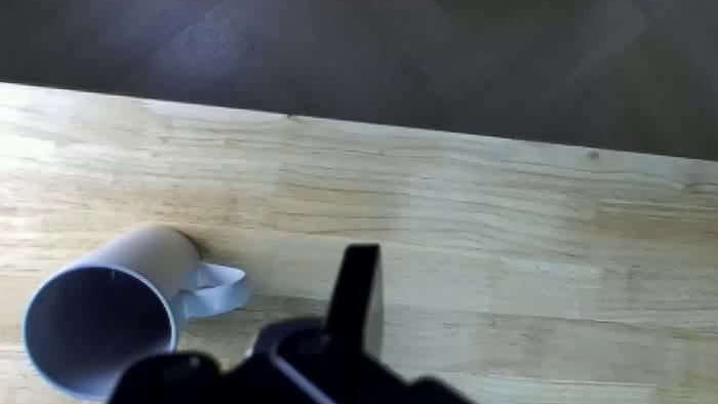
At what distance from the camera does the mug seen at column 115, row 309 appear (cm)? Roughly 56.7 cm.
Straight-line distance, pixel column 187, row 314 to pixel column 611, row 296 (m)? I get 0.324 m.
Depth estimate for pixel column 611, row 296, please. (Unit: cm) Somewhere near 58.5 cm.
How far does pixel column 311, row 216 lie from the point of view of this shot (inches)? About 22.5 in.
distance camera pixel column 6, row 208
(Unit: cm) I'd say 57.1 cm.
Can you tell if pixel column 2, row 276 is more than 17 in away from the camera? Yep
